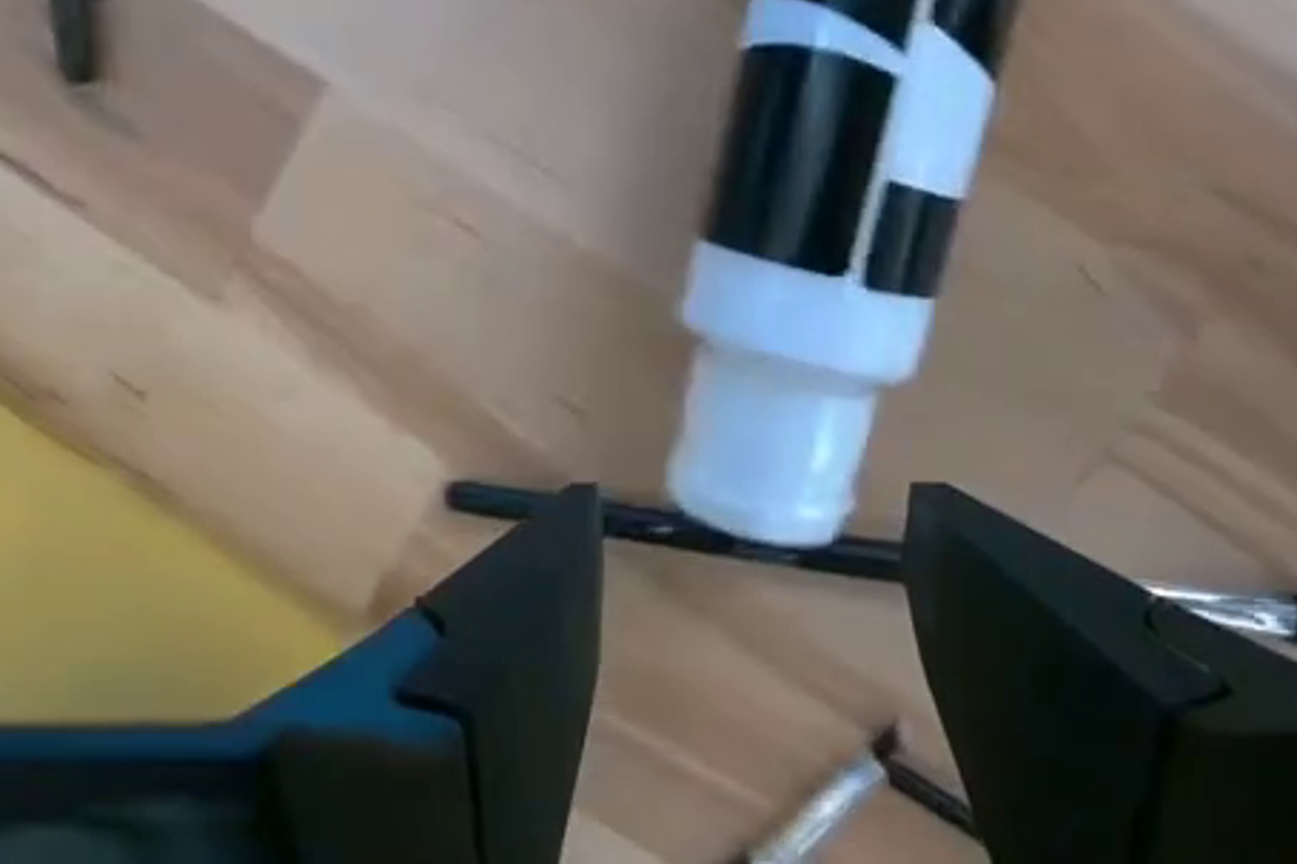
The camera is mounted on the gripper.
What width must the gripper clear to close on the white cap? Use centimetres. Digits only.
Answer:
2.5
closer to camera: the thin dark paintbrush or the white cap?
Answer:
white cap
